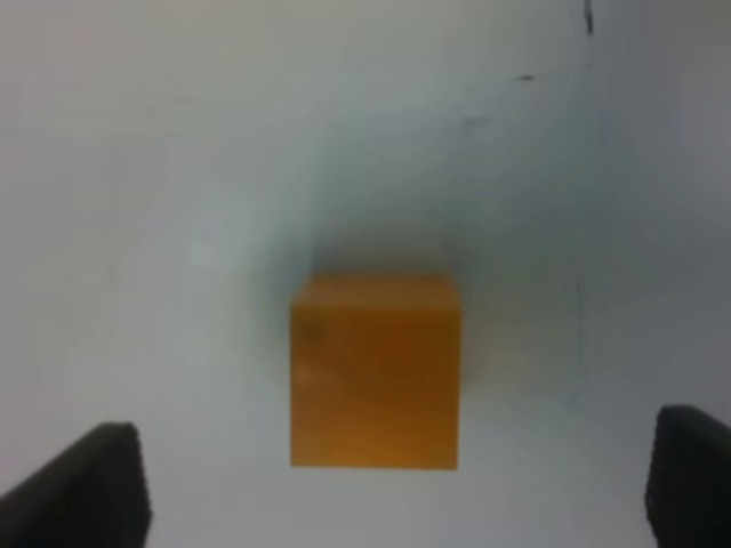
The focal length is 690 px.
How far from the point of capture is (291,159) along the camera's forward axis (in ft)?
0.63

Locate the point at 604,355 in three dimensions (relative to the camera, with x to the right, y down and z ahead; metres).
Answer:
(0.067, 0.023, 0.197)

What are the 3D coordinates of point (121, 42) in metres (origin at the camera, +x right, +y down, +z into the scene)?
(-0.066, -0.063, 0.190)

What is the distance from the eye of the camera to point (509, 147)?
190 mm

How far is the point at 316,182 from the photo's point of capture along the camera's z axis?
193mm

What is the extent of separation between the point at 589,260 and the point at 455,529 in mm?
87

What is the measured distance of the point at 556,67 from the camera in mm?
187

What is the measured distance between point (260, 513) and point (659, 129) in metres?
0.16

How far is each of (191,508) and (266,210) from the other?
91 millimetres

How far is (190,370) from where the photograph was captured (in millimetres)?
201

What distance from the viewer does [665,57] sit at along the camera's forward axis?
0.19m

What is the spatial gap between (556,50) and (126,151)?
0.393 feet

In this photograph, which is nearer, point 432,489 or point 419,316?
point 419,316

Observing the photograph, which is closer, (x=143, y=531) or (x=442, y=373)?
(x=143, y=531)

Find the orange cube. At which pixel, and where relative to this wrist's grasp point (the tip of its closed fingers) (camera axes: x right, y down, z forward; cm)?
(376,370), offset (-0.1, -0.8, 3.8)

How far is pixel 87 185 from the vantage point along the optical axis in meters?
0.20

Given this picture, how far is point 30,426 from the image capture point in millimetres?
204

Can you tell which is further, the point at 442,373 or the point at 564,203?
the point at 564,203
